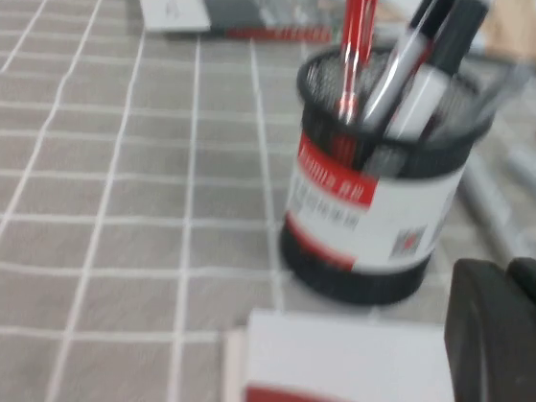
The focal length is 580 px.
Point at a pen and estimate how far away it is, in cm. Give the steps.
Position in the image: (431, 78)
Opposite edges: (425, 62), (452, 77)
Size in the image = √((452 - 425)² + (77 - 62)²) = 31 px
True size ≈ 1.4 cm
Distance from the camera = focal length × true size / size in the image = 580 × 1.4 / 31 = 26.2 cm
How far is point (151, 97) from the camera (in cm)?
43.7
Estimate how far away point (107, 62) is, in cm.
47.3
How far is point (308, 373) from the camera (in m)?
0.26
